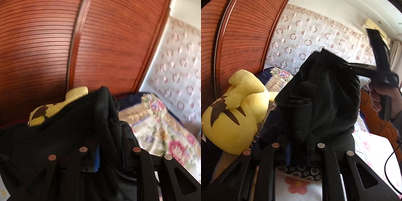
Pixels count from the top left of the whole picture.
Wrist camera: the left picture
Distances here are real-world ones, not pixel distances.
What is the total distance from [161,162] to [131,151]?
0.080 ft

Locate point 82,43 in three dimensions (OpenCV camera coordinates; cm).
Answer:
(-10.0, -29.3, 47.5)

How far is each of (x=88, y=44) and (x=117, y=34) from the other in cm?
19.4

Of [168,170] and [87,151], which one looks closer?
[168,170]

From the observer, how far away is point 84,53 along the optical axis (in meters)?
0.52

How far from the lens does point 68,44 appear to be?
1.454 feet

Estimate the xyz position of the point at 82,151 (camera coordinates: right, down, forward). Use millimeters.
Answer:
(-14, 38, 69)

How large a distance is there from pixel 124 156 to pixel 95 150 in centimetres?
2.3

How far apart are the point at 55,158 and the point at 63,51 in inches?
20.16

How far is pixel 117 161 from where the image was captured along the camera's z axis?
7.1cm

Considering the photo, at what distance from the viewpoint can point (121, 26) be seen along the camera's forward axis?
0.50 metres

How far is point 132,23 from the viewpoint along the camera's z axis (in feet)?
1.66

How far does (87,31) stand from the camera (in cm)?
43.9

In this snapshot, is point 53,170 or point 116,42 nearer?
point 53,170

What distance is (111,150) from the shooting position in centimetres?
7.6

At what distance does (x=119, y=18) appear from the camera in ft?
1.48
